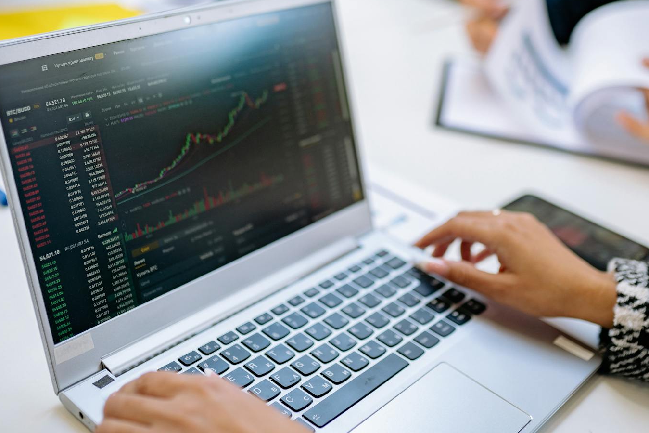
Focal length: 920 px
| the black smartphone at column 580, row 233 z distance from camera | 840 millimetres |
